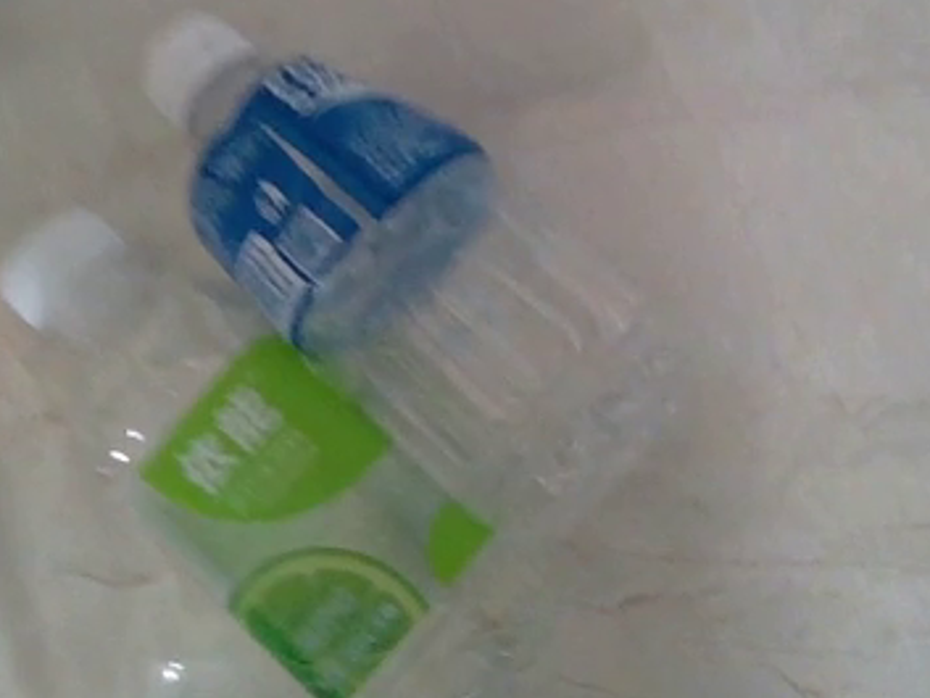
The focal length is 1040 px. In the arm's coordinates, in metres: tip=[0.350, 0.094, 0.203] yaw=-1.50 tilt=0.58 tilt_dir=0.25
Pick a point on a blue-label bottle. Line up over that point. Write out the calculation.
Blue-label bottle: pixel (343, 206)
Where the gripper would land: (546, 481)
Offset right in the image ~ -0.044 m
Offset up in the image ~ 0.061 m
Image right, in the arm's axes = (cos(yaw), sin(yaw)) = (cos(-1.50), sin(-1.50)) = (0.071, -0.997)
Image up, in the arm's axes = (-sin(yaw), cos(yaw)) = (0.997, 0.071)
Move = offset right * image right + offset up * image up = -0.044 * (0.071, -0.997) + 0.061 * (0.997, 0.071) = (0.058, 0.048) m
New position = tip + move = (0.350, 0.094) + (0.058, 0.048) = (0.408, 0.142) m
Distance to move = sqrt(0.058**2 + 0.048**2) = 0.075 m
Lined up already (within 0.02 m)? 0.075 >= 0.02, so no
